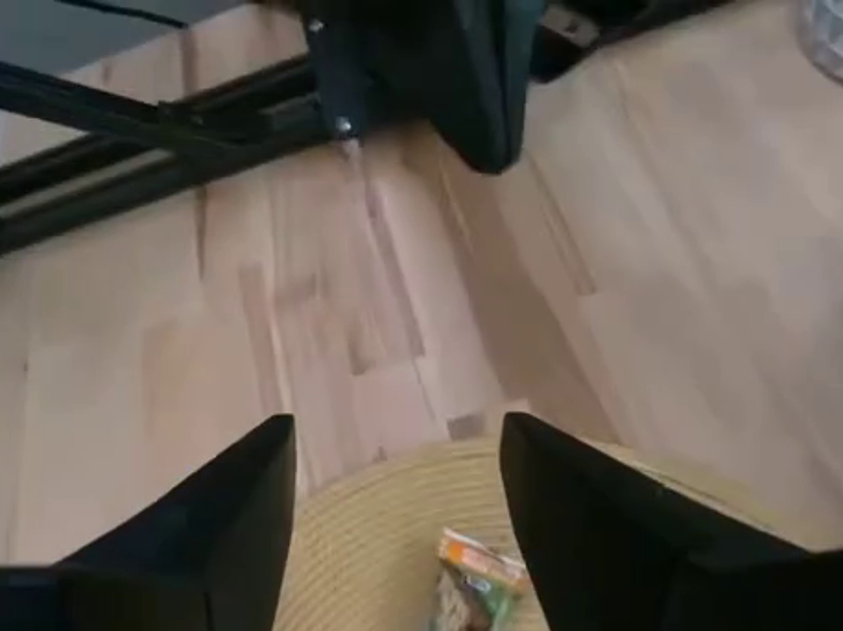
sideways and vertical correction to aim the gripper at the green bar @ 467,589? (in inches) Move 1.9 inches to the right and 6.1 inches down.
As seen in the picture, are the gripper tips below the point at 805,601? No.
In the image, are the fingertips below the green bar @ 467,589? No.
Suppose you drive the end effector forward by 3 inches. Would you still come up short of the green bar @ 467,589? yes
